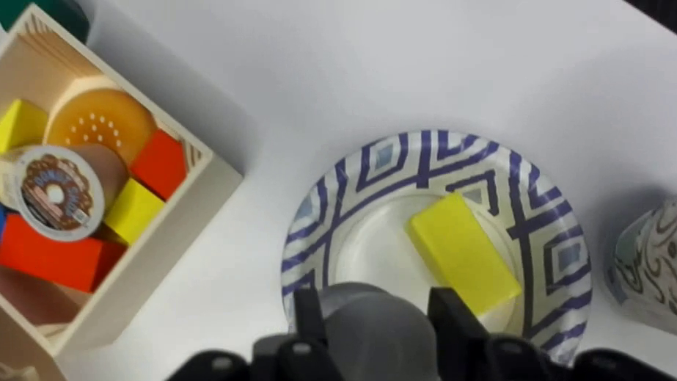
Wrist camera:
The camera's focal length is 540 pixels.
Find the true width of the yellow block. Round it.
3 cm
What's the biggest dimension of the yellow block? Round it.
6 cm
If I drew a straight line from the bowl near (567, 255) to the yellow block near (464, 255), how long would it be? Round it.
5 cm
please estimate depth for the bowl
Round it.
26 cm
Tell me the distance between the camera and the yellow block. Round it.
27 cm
